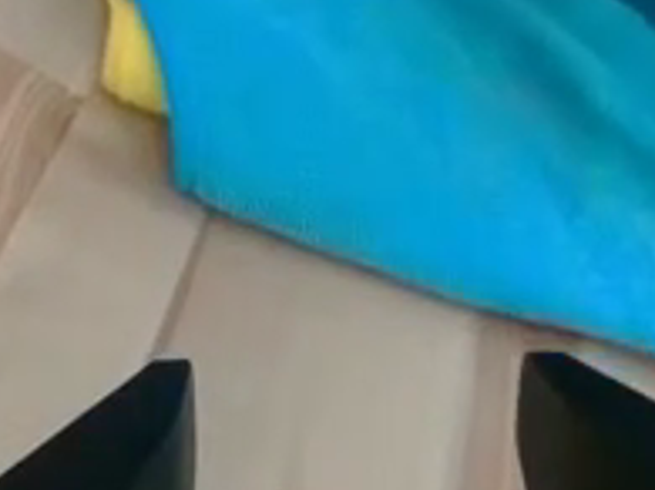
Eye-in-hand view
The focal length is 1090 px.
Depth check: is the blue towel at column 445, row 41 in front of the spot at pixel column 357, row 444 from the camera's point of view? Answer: No
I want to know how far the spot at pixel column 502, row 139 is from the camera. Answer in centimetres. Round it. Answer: Approx. 36 cm
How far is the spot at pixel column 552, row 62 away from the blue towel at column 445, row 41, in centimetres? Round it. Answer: Approx. 5 cm
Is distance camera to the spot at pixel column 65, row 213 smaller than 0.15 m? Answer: No
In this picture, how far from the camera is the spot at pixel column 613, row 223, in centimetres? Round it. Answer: Approx. 37 cm
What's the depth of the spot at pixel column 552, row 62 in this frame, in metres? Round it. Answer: Approx. 0.39 m
